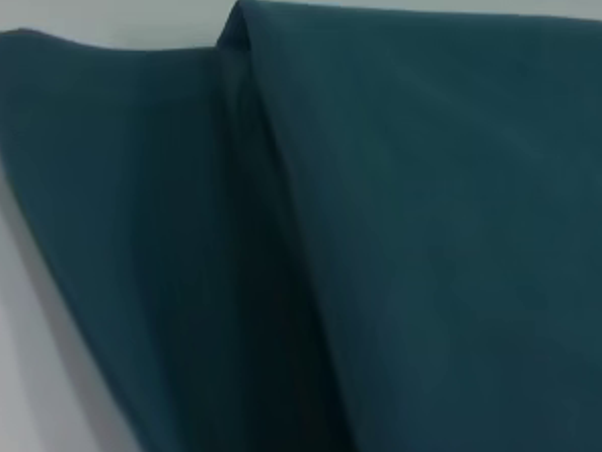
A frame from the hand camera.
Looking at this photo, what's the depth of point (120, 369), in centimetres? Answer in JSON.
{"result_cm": 24.3}
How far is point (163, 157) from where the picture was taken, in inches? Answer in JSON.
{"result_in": 11.1}
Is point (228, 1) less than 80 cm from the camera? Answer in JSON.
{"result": true}
